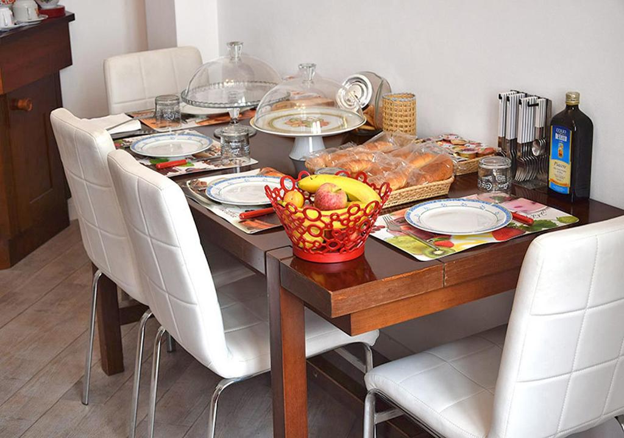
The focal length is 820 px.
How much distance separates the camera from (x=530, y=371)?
51.6 inches

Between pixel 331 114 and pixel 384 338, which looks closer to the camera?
pixel 331 114

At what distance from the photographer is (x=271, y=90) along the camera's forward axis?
2225 millimetres

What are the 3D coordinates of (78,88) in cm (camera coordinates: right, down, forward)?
(-112, -62, 389)

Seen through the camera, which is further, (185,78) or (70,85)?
(70,85)

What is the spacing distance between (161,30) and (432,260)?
232 centimetres

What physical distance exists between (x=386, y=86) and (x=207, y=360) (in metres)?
1.03

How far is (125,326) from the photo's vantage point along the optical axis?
9.64 feet

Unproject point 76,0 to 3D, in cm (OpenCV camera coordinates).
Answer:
(-110, -102, 381)

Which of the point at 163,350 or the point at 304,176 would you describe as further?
the point at 163,350

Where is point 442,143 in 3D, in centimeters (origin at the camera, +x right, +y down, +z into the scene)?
(33, -19, 210)

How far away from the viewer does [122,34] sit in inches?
154

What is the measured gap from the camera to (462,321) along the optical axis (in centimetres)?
224

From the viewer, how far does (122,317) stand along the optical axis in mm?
2574

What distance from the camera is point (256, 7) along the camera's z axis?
3105 mm

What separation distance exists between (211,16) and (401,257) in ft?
7.12

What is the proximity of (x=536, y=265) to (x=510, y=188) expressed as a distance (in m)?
0.68

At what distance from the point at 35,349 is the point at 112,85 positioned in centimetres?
96

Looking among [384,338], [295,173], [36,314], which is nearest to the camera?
[295,173]

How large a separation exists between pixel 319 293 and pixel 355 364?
2.70 ft

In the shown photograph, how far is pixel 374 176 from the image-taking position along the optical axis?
182 cm

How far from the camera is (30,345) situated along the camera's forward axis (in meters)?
2.80

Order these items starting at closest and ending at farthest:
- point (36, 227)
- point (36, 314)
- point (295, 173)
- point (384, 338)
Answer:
point (295, 173) → point (384, 338) → point (36, 314) → point (36, 227)
